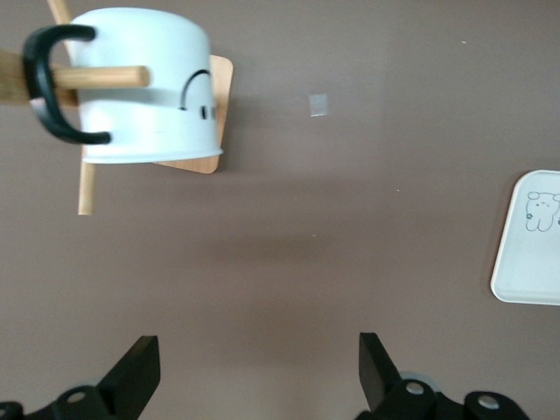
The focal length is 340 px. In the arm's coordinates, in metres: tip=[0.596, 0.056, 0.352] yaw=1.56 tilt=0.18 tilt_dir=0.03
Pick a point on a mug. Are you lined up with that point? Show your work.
Mug: at (162, 122)
Spot straight below the gripper: (273, 192)
Offset right in the picture ≈ -0.060 m
Offset up in the picture ≈ 0.104 m
Picture right, in the arm's axes = (cos(yaw), sin(yaw)) = (cos(1.56), sin(1.56)) = (0.011, 1.000)
Picture up, in the arm's axes = (-sin(yaw), cos(yaw)) = (-1.000, 0.011)
Move = offset right × picture right + offset up × picture up = -0.060 × (0.011, 1.000) + 0.104 × (-1.000, 0.011) = (-0.105, -0.059) m
Target = tip + move = (0.596, 0.056) + (-0.105, -0.059) = (0.491, -0.003) m
Distance to move = √((-0.105)² + (-0.059)²) = 0.120 m
Lined up (within 0.02 m)? 0.120 ≥ 0.02, so no
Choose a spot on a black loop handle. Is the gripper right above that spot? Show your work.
Black loop handle: at (38, 47)
Spot straight below the gripper: (273, 192)
Offset right in the picture ≈ -0.107 m
Offset up in the picture ≈ 0.142 m
Picture right, in the arm's axes = (cos(yaw), sin(yaw)) = (cos(1.56), sin(1.56)) = (0.011, 1.000)
Picture up, in the arm's axes = (-sin(yaw), cos(yaw)) = (-1.000, 0.011)
Move = offset right × picture right + offset up × picture up = -0.107 × (0.011, 1.000) + 0.142 × (-1.000, 0.011) = (-0.143, -0.105) m
Target = tip + move = (0.596, 0.056) + (-0.143, -0.105) = (0.453, -0.049) m
Distance to move = √((-0.143)² + (-0.105)²) = 0.177 m
Lined up (within 0.02 m)? 0.177 ≥ 0.02, so no
